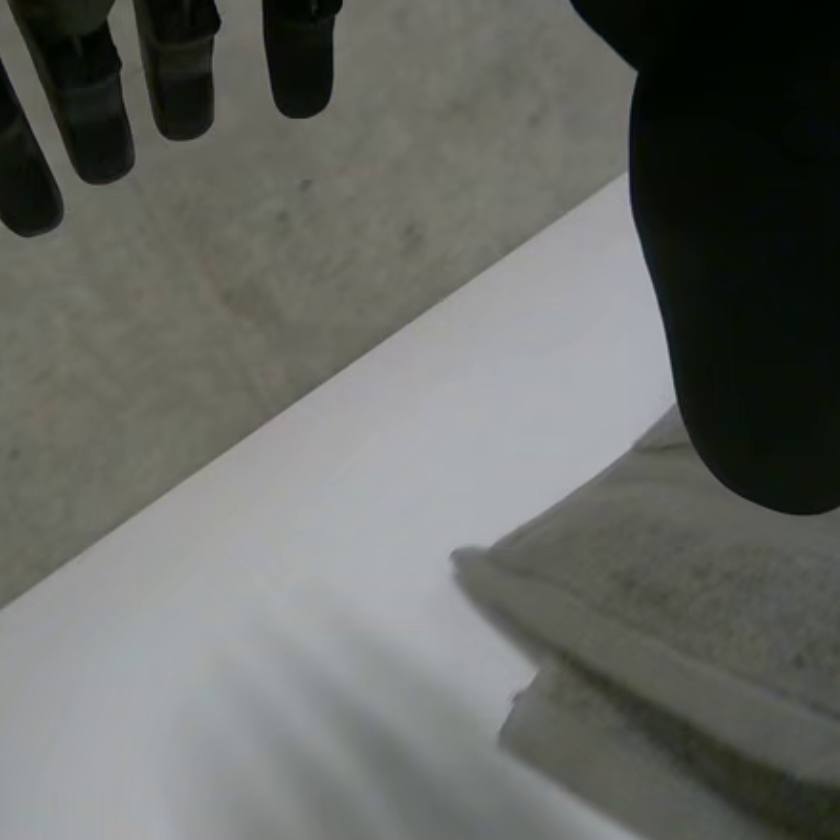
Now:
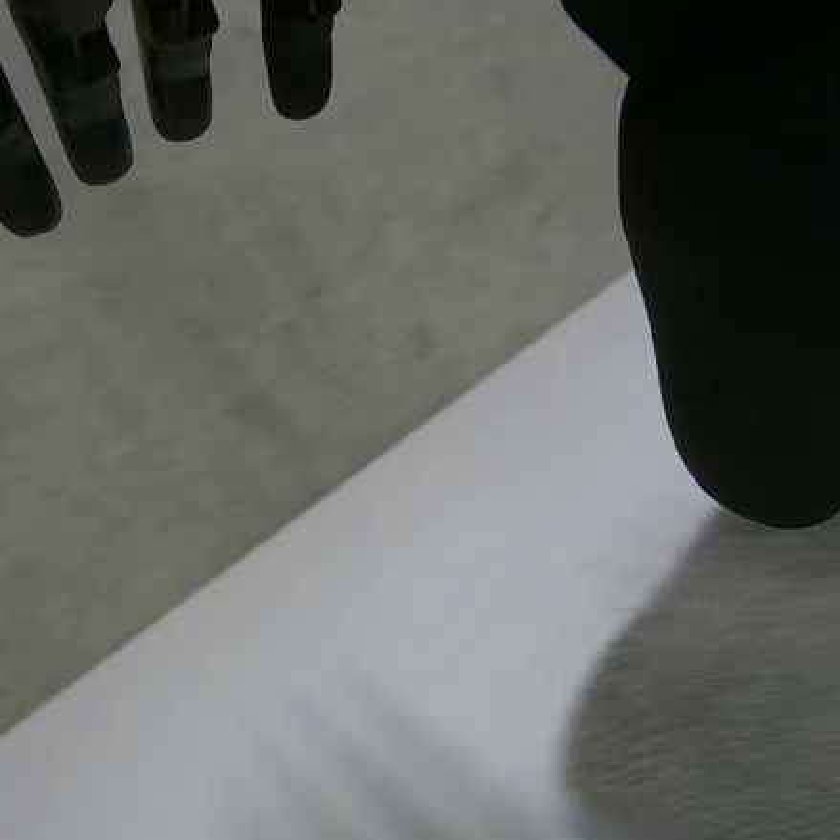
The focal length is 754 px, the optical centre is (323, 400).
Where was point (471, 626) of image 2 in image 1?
[468, 477]
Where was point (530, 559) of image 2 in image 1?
[525, 419]
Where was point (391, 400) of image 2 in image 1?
[380, 297]
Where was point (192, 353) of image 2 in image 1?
[184, 240]
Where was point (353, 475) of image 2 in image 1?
[342, 369]
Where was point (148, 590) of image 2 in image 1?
[140, 475]
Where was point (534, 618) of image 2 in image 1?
[531, 466]
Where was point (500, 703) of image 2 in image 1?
[499, 534]
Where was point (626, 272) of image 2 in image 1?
[614, 179]
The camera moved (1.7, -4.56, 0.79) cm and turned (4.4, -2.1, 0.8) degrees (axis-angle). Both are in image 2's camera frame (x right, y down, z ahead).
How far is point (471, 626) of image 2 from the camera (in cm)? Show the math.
In image 1: (468, 477)
Lens distortion: small
With the camera's turn undone = (468, 477) rotated by (-4.4, 2.1, -0.8) degrees = (500, 535)
Shift in y = 535 - 626 = -91 px
Pixels from centre = 535 - 400 = 135 px
Depth = (focal length · move down - pixels from centre · move ahead) / shift = (754 · (-4.56) - 135 · 0.79) / (-91) = (-3438.24 - 106.65) / (-91) = -3544.89 / (-91) = 39.0 cm
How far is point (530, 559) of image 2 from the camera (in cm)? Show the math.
In image 1: (525, 419)
Lens distortion: small
With the camera's turn undone = (525, 419) rotated by (-4.4, 2.1, -0.8) degrees = (557, 475)
Shift in y = 475 - 559 = -84 px
Pixels from centre = 475 - 400 = 75 px
Depth = (focal length · move down - pixels from centre · move ahead) / shift = (754 · (-4.56) - 75 · 0.79) / (-84) = (-3438.24 - 59.25) / (-84) = -3497.49 / (-84) = 41.6 cm
